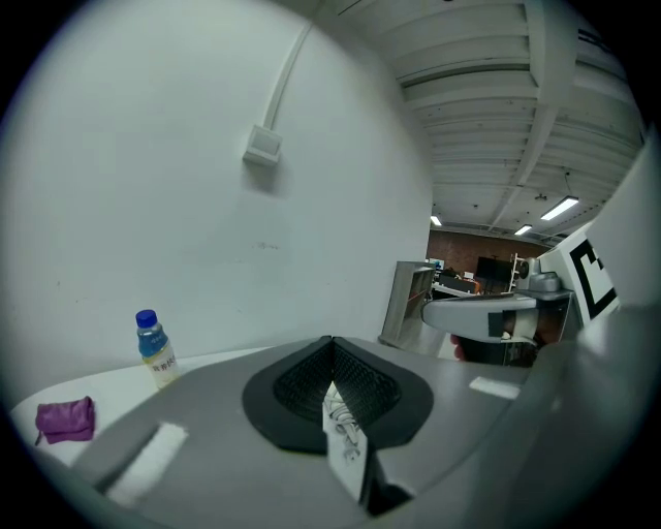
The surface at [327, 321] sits 686 millimeters from the camera.
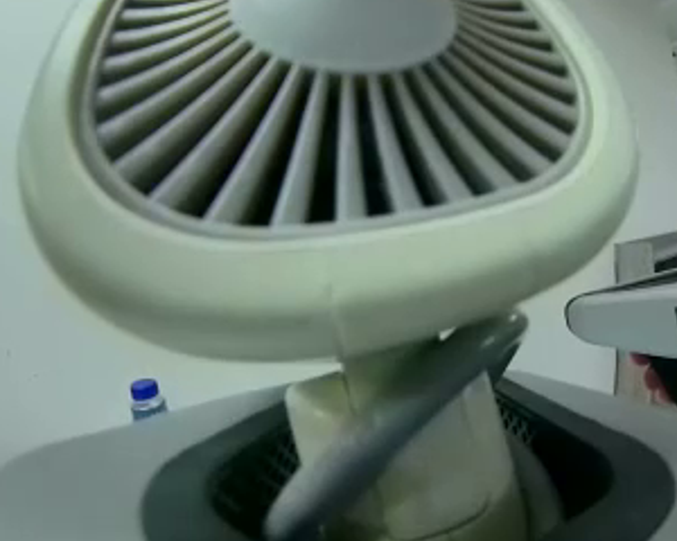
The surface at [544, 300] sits 822 millimeters from the camera.
